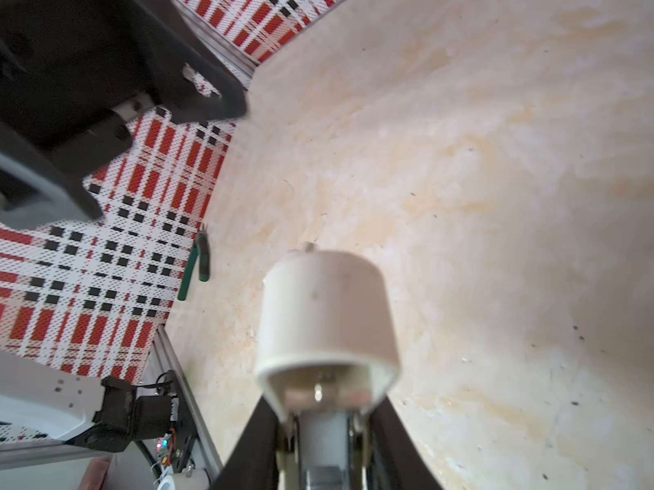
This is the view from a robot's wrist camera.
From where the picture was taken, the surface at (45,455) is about 61.3 centimetres away.
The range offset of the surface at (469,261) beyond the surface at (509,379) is 3.6 centimetres.
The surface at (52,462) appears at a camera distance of 62.5 centimetres.
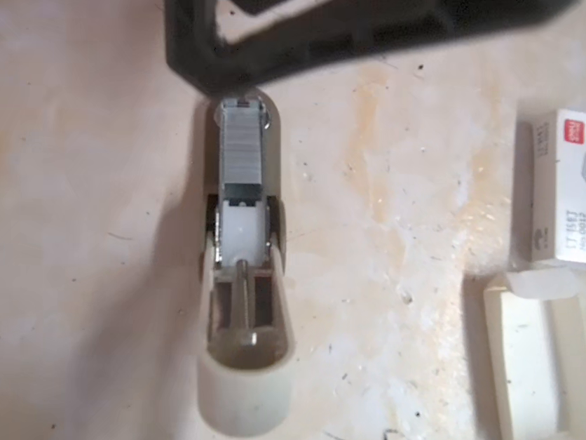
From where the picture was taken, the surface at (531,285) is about 16.5 centimetres away.
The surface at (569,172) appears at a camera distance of 17.6 centimetres.
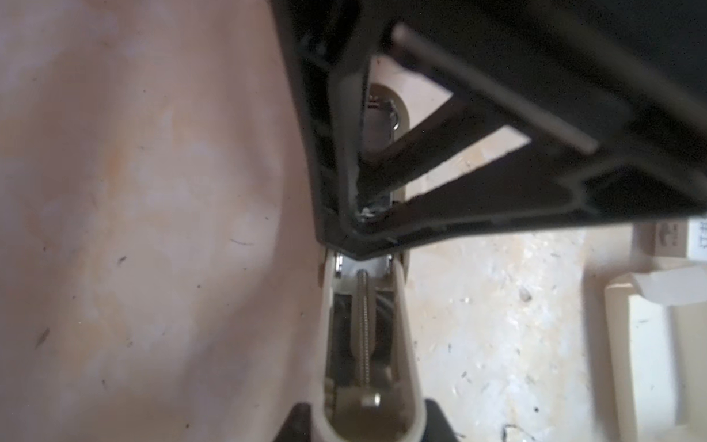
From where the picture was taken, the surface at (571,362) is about 14.5 centimetres away.
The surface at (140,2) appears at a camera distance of 13.8 centimetres.
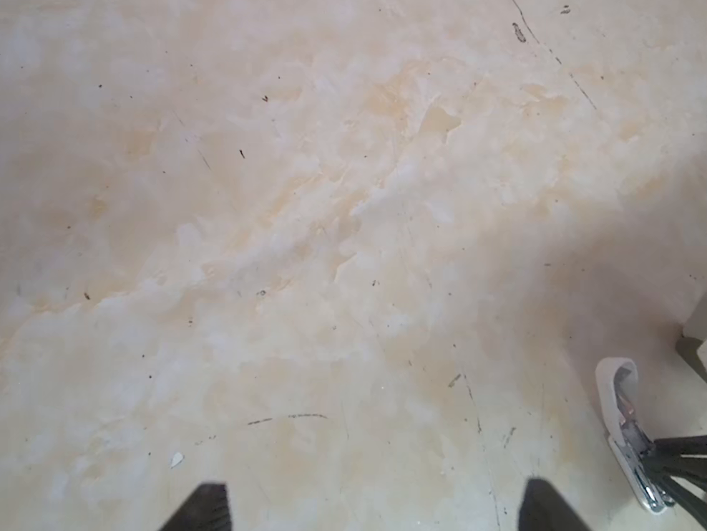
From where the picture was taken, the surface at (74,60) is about 33.2 centimetres away.
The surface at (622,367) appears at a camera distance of 35.3 centimetres.
